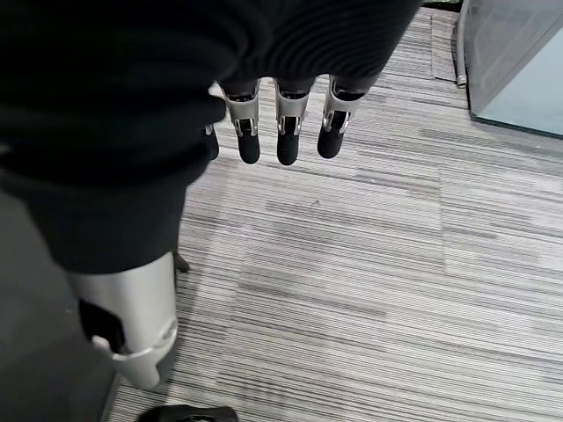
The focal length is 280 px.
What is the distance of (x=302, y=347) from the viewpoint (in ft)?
1.783

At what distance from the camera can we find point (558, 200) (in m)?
0.666

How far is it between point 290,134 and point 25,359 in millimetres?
272

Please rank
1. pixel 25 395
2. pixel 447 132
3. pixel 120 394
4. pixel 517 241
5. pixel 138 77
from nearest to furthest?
pixel 138 77 → pixel 25 395 → pixel 120 394 → pixel 517 241 → pixel 447 132

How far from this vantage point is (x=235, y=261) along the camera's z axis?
0.611 meters

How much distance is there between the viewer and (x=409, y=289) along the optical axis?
586 mm

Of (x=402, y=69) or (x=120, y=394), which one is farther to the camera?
(x=402, y=69)

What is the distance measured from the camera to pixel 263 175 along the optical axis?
0.694m

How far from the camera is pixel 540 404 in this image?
506 mm

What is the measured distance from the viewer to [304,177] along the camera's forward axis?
0.691 m

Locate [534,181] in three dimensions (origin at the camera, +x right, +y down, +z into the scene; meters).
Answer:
(0.661, -0.104, 0.684)

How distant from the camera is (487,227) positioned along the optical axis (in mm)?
640

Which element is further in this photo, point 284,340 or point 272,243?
point 272,243

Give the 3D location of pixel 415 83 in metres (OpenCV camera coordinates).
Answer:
(0.426, -0.405, 0.803)

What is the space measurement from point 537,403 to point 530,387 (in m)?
0.030

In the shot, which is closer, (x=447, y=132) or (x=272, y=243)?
(x=272, y=243)

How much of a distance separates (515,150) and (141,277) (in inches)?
37.68

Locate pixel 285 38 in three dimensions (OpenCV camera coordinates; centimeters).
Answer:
(0.4, -4.8, 7.2)

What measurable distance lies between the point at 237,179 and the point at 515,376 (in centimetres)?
70.4

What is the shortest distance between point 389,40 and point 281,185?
23.87 inches

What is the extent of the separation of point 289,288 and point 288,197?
0.718 feet

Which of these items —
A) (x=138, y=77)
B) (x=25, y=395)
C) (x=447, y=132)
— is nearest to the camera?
(x=138, y=77)

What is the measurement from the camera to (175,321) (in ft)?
0.280
